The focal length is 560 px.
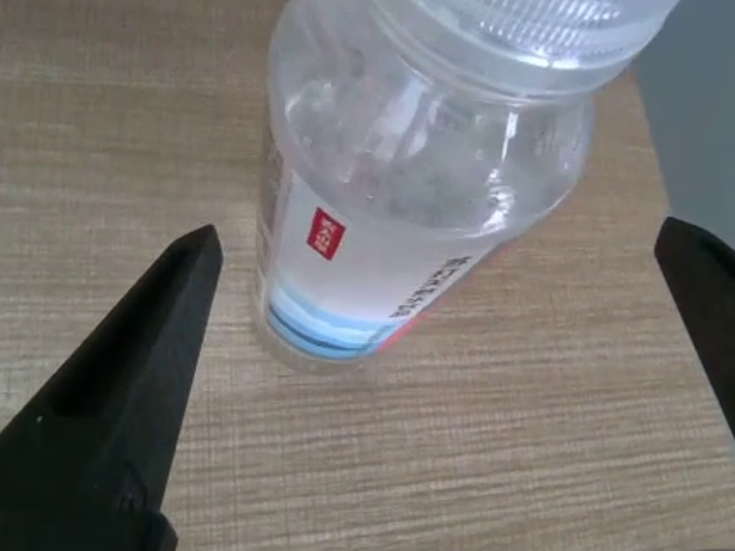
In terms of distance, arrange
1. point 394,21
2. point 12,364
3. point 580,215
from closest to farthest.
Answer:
point 394,21 < point 12,364 < point 580,215

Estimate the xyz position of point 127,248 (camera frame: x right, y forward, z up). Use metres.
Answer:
(-0.096, 0.224, 0.011)

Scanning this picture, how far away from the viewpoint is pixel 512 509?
0.224 meters

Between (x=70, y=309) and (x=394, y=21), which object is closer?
(x=394, y=21)

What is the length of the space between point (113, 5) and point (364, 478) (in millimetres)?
237

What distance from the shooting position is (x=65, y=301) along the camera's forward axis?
0.213m

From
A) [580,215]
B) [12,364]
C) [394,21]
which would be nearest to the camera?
[394,21]

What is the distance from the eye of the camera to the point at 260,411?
0.215 m

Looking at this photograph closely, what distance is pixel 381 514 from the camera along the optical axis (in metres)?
0.213

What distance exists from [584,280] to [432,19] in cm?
22.7

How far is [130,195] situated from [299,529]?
149mm

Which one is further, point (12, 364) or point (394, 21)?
point (12, 364)

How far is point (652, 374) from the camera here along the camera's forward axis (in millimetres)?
257

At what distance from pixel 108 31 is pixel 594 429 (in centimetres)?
28.2

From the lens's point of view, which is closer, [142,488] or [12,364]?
[142,488]

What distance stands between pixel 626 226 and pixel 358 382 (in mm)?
165

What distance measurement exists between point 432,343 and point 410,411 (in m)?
0.031

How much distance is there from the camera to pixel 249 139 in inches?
9.89

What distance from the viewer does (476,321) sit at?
0.247 metres

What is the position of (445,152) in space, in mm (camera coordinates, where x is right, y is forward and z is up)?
(11, 77, 17)

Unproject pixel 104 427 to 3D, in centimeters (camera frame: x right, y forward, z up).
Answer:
(-3.4, 7.3, -2.0)

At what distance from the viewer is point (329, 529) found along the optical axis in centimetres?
20.7

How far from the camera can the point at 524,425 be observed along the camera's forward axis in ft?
0.775
